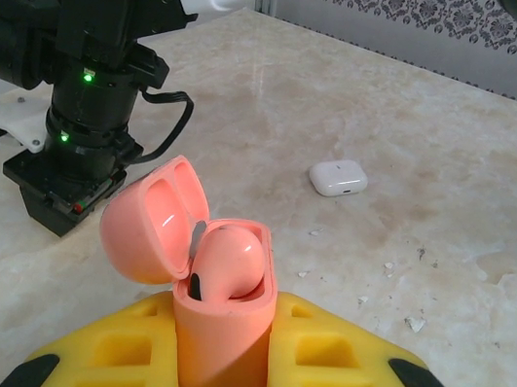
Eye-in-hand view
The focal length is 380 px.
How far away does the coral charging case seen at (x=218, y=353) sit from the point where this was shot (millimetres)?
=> 70
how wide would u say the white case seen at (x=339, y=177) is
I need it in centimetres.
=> 4
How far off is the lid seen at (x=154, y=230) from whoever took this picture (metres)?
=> 0.07
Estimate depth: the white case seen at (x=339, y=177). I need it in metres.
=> 0.41
